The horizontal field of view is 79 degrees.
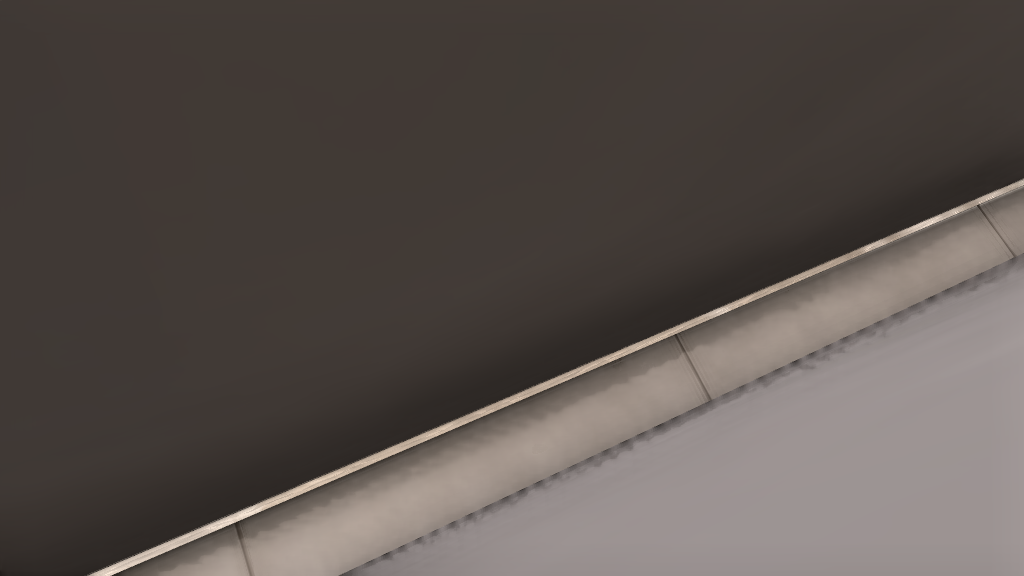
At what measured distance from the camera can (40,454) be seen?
10.17 inches

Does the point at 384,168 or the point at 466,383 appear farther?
the point at 466,383

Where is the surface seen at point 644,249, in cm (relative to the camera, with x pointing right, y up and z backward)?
(7.9, 2.3, -37.3)

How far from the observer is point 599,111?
0.19m

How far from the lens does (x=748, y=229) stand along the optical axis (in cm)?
44.6

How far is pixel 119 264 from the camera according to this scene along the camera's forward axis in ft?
0.53

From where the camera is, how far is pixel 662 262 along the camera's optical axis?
425mm

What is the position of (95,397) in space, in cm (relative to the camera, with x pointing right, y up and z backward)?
(-15.3, -4.0, -22.9)

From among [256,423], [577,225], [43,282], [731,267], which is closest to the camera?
[43,282]

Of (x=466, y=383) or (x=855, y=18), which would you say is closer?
(x=855, y=18)

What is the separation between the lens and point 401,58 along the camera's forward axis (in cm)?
13.5

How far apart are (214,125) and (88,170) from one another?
2.6cm

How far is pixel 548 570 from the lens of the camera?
0.07 m

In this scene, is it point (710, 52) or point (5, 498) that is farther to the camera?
point (5, 498)

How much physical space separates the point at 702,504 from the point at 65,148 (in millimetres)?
127

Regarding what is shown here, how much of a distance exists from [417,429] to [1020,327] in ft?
1.98

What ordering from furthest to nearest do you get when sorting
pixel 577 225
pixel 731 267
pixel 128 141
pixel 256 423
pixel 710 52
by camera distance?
pixel 731 267 → pixel 256 423 → pixel 577 225 → pixel 710 52 → pixel 128 141

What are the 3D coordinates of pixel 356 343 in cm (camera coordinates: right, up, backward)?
(-7.5, -2.7, -30.2)

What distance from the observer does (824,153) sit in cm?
34.8

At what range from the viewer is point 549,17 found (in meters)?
0.14

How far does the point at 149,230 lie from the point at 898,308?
3.396ft

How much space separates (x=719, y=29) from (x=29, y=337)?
21.2 centimetres

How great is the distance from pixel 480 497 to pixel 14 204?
69.0 cm
